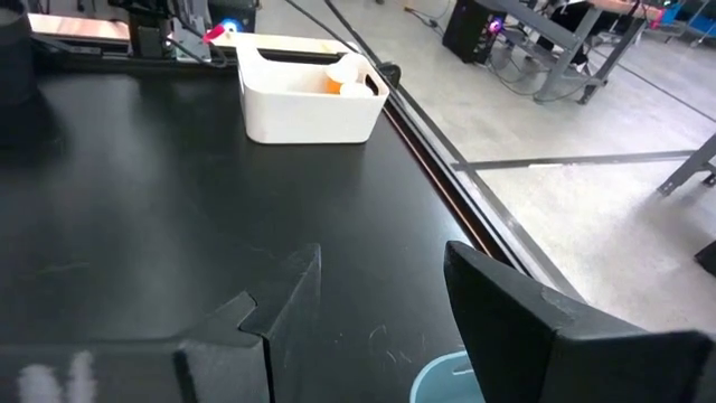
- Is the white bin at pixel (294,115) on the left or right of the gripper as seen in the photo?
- Left
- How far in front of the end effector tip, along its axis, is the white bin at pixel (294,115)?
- 378 mm
